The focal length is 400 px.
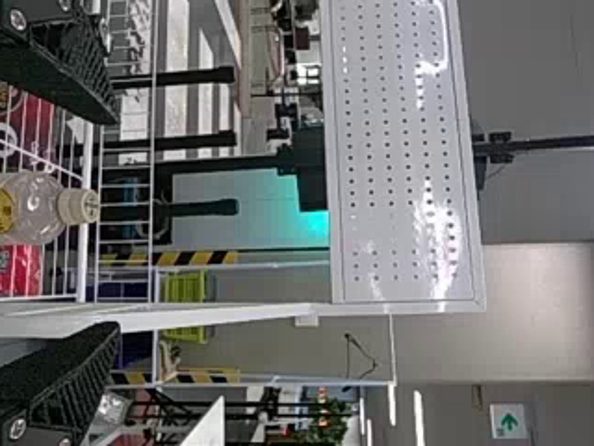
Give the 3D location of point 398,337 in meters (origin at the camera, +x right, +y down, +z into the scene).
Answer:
(0.514, 0.584, 2.088)

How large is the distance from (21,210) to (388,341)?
197.4 centimetres

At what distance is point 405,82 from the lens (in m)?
0.557

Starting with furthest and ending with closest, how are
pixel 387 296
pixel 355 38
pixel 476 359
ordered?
pixel 476 359
pixel 355 38
pixel 387 296

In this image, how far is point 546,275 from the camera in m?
2.104

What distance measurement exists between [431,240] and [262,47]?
7.991 meters

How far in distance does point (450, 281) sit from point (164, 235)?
1994mm

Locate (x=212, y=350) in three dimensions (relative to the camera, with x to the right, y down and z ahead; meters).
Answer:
(-0.455, 0.681, 2.140)

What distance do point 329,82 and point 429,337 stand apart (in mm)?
1820

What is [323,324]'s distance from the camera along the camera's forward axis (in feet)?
6.936

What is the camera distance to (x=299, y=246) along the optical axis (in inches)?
88.16

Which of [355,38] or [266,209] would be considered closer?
[355,38]

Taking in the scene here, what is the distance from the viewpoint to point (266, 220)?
2276 millimetres

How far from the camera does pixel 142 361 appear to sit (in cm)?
180.7

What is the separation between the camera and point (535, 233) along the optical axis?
2628 mm

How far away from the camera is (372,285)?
1.700 ft

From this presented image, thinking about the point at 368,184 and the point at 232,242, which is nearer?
the point at 368,184

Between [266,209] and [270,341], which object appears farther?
[266,209]

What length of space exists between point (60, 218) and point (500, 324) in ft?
7.181

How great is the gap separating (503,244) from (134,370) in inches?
75.69

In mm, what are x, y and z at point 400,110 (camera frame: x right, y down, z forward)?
(138, -152, 551)

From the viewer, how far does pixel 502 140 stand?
4.787ft

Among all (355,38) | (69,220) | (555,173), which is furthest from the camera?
(555,173)
